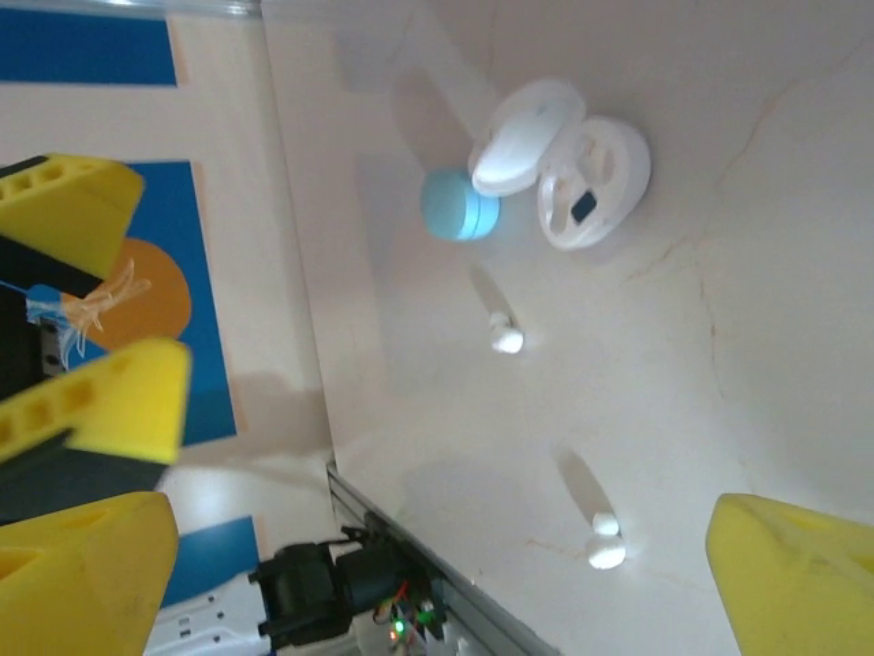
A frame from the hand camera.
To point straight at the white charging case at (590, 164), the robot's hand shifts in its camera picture up.
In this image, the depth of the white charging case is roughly 21.1 centimetres.
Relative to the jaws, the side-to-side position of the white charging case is 5.9 centimetres to the right.
